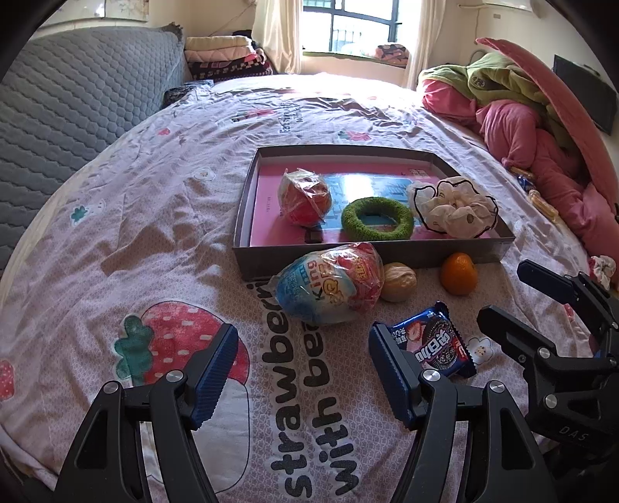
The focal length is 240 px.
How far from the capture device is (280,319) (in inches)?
6.78

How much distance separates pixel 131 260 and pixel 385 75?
3182mm

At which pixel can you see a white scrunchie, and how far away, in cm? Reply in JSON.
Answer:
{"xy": [454, 211], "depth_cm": 19.5}

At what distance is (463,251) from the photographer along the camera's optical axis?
0.198 meters

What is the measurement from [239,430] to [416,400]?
111 mm

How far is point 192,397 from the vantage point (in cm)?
6.6

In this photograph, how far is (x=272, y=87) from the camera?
78.5cm

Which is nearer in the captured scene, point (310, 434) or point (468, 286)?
point (310, 434)

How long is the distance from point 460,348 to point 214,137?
51.1 centimetres

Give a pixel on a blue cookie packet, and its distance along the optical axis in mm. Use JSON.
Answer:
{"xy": [438, 343], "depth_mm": 144}

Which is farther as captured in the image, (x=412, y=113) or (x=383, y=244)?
(x=412, y=113)

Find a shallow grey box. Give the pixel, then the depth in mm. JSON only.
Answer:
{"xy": [425, 252], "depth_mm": 195}

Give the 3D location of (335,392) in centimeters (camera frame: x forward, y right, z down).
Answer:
(14.4, 2.0, 8.5)

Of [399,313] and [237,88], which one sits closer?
[399,313]

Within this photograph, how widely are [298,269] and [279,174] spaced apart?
215 millimetres

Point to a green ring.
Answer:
(377, 219)

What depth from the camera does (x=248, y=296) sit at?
0.601 ft

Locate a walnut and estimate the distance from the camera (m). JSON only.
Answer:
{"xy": [398, 281], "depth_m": 0.172}

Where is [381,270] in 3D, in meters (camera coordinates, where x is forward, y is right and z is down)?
(0.164, 0.054, 0.003)

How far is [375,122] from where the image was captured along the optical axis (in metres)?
0.520

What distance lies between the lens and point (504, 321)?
3.76 inches

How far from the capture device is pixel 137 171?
13.14 inches

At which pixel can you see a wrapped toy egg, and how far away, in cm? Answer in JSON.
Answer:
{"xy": [330, 284], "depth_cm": 14.4}
